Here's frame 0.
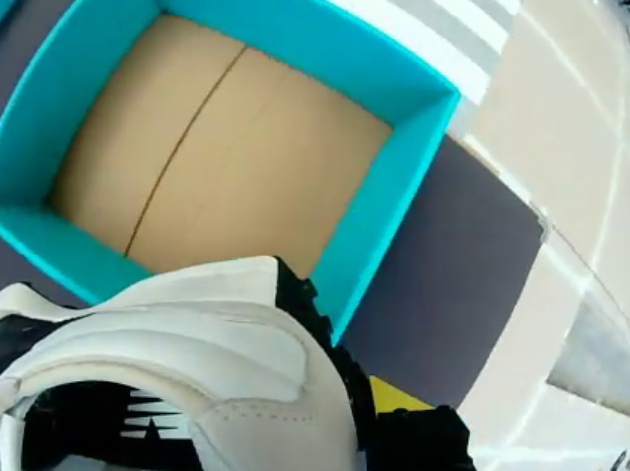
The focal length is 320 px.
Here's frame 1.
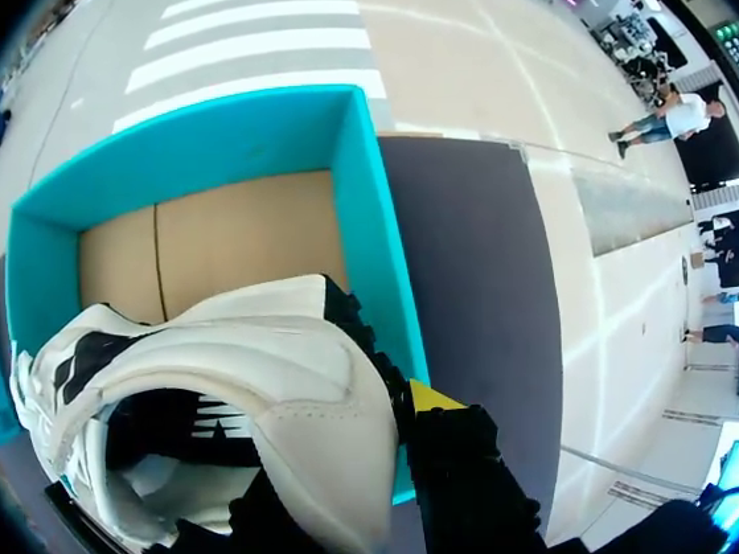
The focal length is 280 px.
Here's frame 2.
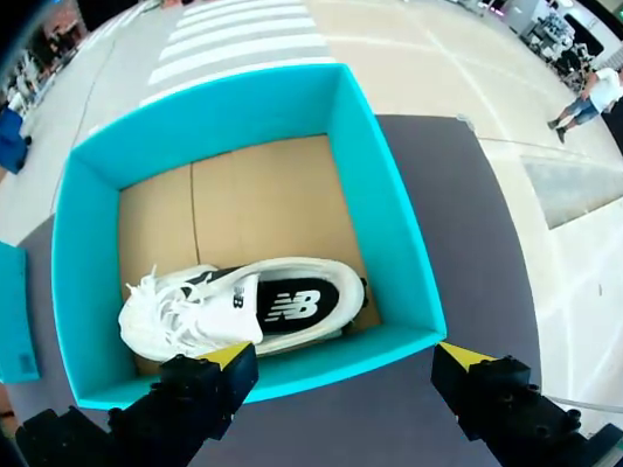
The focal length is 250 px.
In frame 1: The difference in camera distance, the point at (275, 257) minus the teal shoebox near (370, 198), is 9.3 centimeters.
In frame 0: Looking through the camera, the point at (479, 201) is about 40.2 centimeters away.
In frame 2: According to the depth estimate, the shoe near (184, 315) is 19.8 centimeters from the camera.
